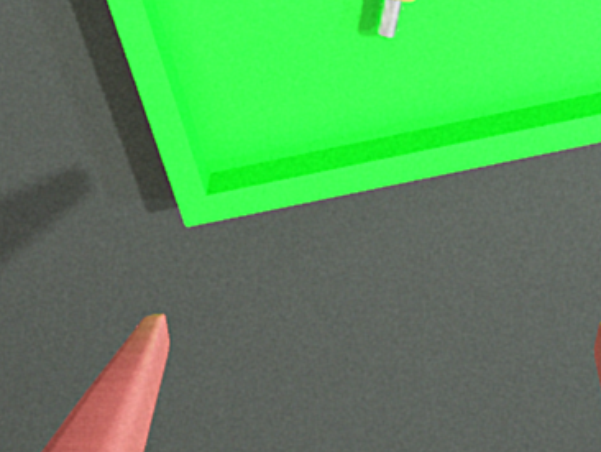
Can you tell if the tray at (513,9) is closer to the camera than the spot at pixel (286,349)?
yes
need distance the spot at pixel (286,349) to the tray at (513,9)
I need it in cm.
~12.6 centimetres
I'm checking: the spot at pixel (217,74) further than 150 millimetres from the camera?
yes
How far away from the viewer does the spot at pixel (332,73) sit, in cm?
~26.0 centimetres
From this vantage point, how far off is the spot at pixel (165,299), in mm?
~300 millimetres
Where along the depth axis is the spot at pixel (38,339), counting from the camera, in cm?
~30.7 centimetres
